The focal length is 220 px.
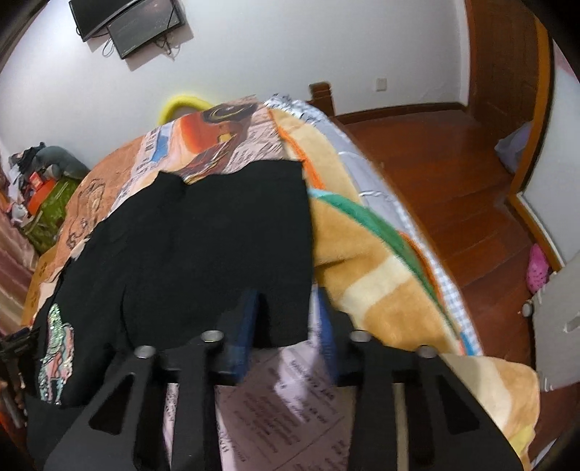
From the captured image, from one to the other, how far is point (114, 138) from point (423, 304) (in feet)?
5.543

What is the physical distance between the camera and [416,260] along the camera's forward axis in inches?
6.64

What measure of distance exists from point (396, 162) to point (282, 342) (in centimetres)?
118.8

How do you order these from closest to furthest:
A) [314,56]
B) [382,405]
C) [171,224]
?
[382,405] < [171,224] < [314,56]

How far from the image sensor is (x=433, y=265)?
0.261 metres

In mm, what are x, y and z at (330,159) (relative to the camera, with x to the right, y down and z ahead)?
(65, -111, 289)

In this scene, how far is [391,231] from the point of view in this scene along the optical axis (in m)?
0.178

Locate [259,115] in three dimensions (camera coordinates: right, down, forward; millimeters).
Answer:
(-47, -250, 394)

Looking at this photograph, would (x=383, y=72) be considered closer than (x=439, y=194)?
No

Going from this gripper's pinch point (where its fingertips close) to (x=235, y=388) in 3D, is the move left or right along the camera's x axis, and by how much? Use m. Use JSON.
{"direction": "left", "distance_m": 0.026}

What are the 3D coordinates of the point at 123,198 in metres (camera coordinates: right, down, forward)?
(-0.251, -0.066, 0.282)

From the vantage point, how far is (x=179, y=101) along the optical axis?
39.83 inches

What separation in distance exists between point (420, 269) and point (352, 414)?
5.16 inches

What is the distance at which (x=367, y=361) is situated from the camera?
2.49 inches

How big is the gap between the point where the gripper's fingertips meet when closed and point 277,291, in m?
0.014

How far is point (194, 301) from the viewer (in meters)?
0.130

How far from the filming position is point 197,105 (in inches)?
41.76

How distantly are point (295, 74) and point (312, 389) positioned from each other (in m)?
1.406

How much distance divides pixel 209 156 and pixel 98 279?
0.266m

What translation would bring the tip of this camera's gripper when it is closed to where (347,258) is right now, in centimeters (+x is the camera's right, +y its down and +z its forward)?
(4.1, -2.5, 1.5)

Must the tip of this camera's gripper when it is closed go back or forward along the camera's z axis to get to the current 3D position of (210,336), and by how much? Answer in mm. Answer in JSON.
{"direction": "back", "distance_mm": 53}

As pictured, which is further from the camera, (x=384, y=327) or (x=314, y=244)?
(x=314, y=244)

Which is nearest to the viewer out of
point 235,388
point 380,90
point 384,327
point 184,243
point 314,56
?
point 235,388

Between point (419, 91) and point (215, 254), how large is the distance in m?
1.827

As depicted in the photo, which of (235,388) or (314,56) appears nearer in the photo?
(235,388)

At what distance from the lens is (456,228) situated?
730 mm

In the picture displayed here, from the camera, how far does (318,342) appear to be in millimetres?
99
